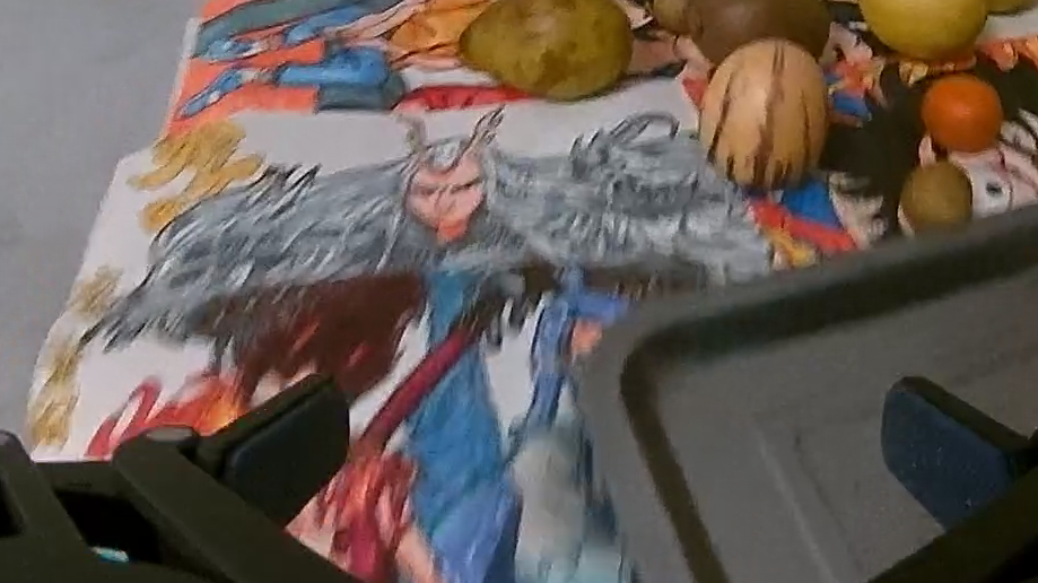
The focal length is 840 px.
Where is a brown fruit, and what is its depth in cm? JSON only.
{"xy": [761, 133], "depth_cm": 29.2}
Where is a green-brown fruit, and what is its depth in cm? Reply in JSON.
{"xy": [554, 36], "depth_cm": 33.6}
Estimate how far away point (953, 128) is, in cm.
31.9
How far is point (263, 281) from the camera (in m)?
0.264
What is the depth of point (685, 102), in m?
0.360
